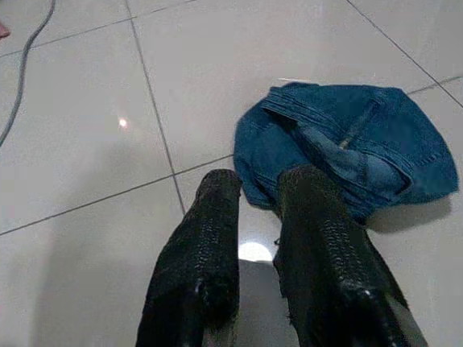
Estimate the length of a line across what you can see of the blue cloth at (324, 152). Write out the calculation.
Physical span ≈ 38.6 cm
Edges: (234, 149), (451, 157)
Span in the image = √((451 - 234)² + (157 - 149)²) = 217 px
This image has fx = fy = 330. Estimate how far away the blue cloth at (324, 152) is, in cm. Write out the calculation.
Distance from the camera = focal length · physical span / span in the image = 330 · 38.6 / 217 = 58.7 cm
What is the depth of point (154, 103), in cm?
78.0
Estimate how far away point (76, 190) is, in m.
0.666
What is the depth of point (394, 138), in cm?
59.1
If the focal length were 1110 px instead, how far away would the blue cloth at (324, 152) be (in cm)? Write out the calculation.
Distance from the camera = focal length · physical span / span in the image = 1110 · 38.6 / 217 = 197.4 cm
